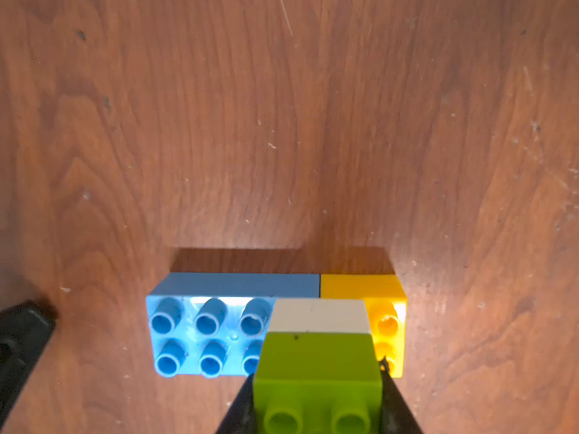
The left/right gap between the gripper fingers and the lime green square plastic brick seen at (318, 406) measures 0.2 cm to the left.
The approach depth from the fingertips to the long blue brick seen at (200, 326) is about 2.1 cm.
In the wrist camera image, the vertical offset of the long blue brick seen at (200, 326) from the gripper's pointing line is 0.5 cm up.
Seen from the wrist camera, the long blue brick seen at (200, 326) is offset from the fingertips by 4.6 cm to the left.
